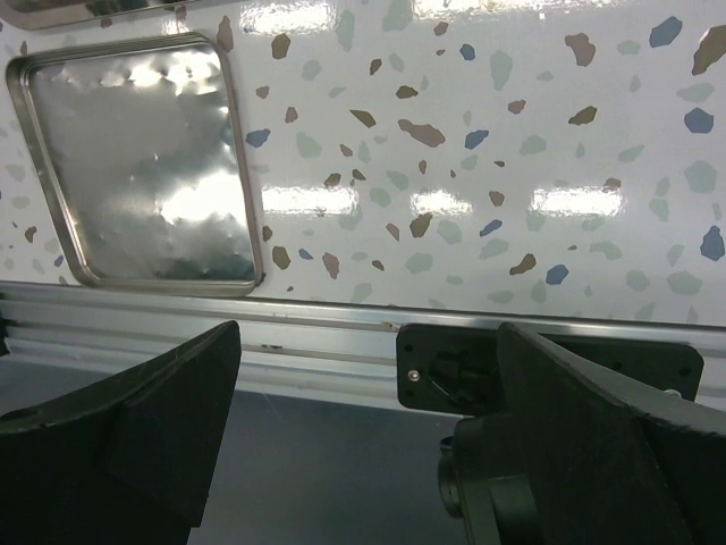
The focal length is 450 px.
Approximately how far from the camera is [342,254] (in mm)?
328

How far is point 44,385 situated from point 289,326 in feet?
1.01

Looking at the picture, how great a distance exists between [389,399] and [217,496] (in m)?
0.24

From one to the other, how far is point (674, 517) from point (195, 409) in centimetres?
10.0

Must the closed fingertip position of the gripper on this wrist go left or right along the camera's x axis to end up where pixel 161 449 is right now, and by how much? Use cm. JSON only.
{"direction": "left", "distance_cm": 4.3}

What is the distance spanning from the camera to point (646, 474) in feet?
0.23

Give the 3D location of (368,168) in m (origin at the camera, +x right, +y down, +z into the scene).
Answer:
(-0.003, -0.074, 0.299)

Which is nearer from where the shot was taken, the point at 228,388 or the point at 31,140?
the point at 228,388

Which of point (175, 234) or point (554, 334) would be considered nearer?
point (554, 334)

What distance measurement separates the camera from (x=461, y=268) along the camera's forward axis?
309 mm

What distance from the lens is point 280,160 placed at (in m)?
0.31

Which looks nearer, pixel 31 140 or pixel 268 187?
pixel 268 187

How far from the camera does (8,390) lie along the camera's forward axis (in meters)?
0.49

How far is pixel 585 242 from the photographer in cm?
28.2

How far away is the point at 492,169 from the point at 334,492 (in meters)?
0.32

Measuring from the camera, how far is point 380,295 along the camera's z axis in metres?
0.33

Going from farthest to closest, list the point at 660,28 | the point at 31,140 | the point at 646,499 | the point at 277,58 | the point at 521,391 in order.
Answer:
the point at 31,140, the point at 277,58, the point at 660,28, the point at 521,391, the point at 646,499

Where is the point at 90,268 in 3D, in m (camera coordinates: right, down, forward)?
(-0.252, -0.010, 0.395)

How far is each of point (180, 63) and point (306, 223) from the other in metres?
0.14

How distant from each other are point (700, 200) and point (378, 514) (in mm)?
357

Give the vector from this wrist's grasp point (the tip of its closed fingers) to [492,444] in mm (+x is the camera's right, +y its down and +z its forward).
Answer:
(58, 59, 58)

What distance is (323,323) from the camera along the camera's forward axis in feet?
1.16

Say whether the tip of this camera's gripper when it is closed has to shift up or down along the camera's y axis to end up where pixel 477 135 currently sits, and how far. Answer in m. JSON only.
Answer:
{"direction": "up", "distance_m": 0.107}

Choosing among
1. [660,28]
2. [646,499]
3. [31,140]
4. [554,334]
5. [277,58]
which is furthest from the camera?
[31,140]

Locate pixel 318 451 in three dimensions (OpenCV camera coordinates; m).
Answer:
(-0.049, 0.155, 0.402)

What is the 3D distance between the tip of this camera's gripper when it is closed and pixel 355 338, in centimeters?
20.5

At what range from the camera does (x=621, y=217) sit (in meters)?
0.27
